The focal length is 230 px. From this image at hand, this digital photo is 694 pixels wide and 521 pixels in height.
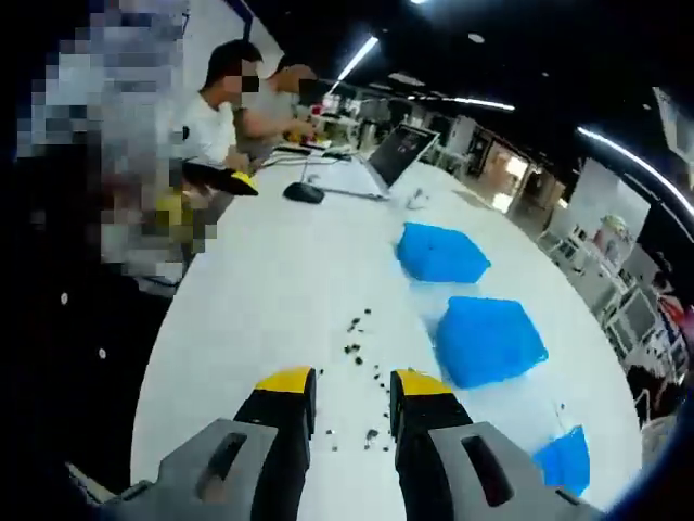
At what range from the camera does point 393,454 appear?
162 mm

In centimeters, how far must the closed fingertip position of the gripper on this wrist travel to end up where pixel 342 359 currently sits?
12.6

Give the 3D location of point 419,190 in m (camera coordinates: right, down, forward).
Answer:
(0.210, -0.227, 0.681)

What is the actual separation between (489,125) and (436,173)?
3.65 m

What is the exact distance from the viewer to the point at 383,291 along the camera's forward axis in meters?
0.34

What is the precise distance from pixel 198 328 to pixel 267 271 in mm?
132

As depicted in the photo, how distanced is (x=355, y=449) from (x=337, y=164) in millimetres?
889

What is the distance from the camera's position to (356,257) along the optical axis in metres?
0.40

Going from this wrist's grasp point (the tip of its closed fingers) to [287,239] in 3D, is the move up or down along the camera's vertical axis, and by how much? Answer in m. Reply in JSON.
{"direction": "up", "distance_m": 0.096}

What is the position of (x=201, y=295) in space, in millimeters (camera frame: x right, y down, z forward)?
(-198, 44, 250)

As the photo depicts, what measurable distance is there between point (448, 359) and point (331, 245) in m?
0.27

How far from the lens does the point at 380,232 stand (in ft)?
1.60

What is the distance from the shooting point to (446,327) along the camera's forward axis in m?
0.28

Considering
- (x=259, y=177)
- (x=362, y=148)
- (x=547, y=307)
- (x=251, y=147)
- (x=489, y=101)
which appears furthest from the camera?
(x=489, y=101)

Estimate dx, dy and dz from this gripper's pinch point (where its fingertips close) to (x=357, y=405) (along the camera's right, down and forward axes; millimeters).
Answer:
(-7, 90, 72)

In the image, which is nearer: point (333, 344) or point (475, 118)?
point (333, 344)

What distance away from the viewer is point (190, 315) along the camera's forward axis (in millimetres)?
224

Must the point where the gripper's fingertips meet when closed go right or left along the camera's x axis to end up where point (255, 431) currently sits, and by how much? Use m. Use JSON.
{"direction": "left", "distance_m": 0.042}

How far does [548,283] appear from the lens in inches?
21.12

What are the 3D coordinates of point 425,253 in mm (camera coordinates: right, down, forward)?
(120, -14, 364)

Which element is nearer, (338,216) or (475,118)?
(338,216)

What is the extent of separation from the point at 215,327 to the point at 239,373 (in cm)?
6.6

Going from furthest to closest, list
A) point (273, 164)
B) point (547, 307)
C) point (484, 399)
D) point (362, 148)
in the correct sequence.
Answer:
point (362, 148) > point (273, 164) > point (547, 307) > point (484, 399)

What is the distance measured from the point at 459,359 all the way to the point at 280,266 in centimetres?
28.0

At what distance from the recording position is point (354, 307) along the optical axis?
305mm

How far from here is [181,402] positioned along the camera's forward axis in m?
0.14
